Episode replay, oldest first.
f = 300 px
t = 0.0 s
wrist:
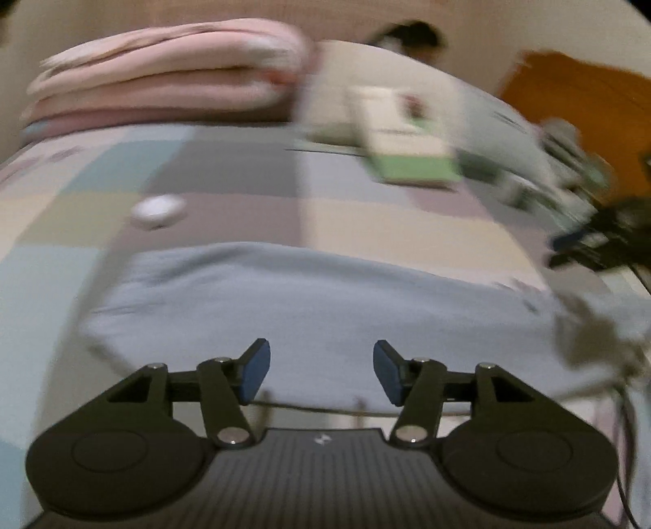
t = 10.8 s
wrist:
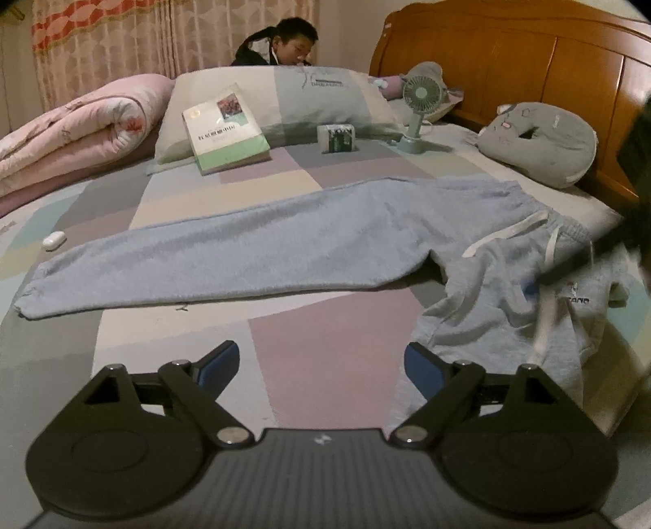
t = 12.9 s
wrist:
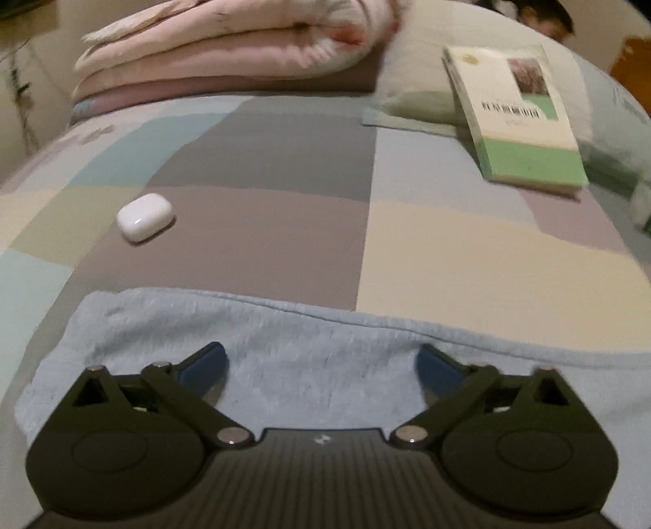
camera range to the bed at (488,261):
20.5 centimetres
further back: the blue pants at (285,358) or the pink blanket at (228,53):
The pink blanket
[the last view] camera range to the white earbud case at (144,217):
21.3 centimetres
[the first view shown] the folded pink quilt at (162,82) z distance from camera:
54.5 centimetres
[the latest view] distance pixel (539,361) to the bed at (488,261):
8.9 centimetres
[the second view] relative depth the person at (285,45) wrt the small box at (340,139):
39.2 centimetres
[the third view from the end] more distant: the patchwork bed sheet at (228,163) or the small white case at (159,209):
The patchwork bed sheet
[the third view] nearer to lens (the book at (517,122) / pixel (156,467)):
Pixel (156,467)
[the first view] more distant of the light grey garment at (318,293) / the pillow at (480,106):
The pillow
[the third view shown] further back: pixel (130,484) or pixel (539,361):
Pixel (539,361)
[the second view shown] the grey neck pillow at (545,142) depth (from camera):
57.9 centimetres
